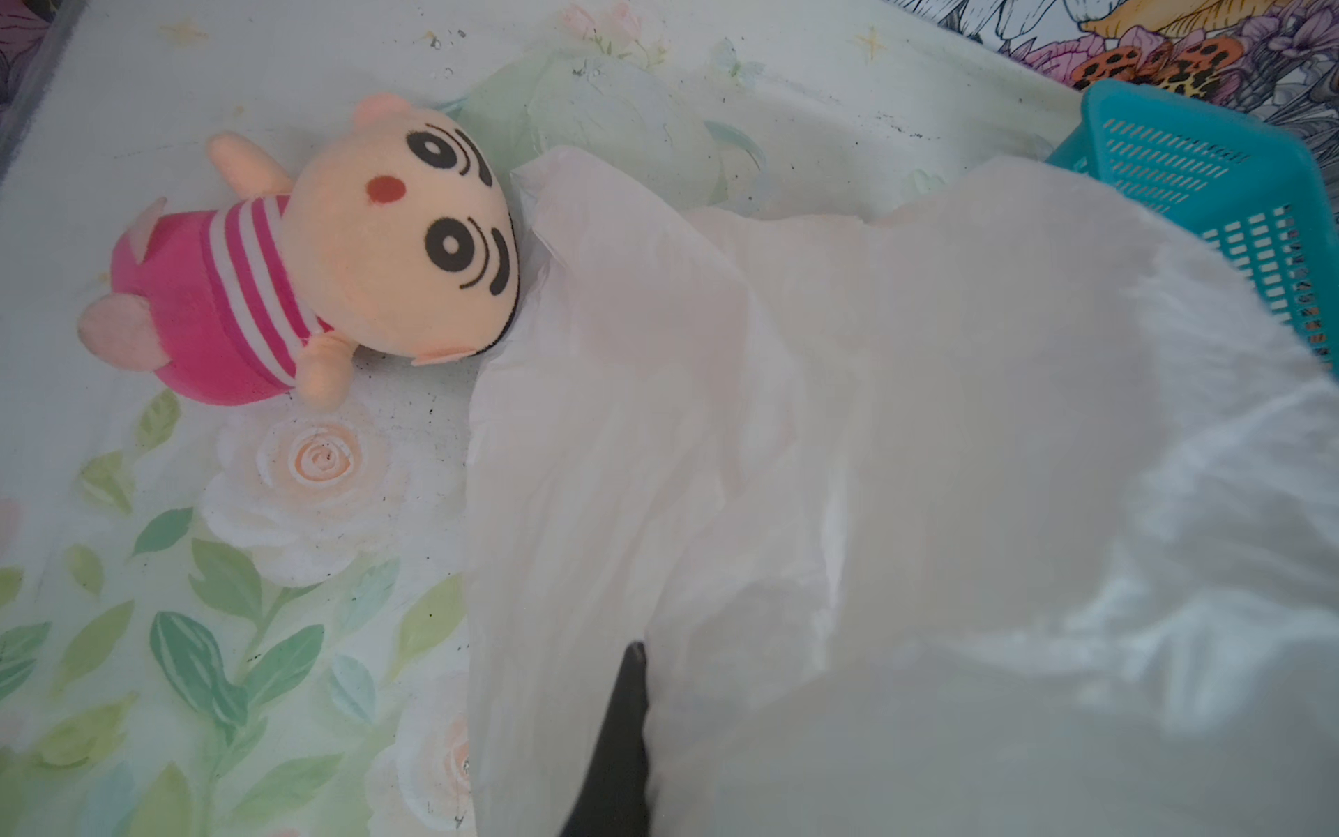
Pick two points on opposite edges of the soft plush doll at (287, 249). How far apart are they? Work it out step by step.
True span ≈ 12.2 cm
Endpoints: (262, 150), (328, 408)
Apparent span = √((328 - 262)² + (408 - 150)²) = 266 px
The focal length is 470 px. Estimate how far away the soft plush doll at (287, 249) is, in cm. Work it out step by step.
Depth = focal length · true span / apparent span = 470 · 12.2 / 266 = 21.6 cm
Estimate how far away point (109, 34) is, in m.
0.273
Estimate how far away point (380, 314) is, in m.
0.211
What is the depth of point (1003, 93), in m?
0.467
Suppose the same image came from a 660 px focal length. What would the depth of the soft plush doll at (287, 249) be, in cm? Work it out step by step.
Depth = focal length · true span / apparent span = 660 · 12.2 / 266 = 30.3 cm
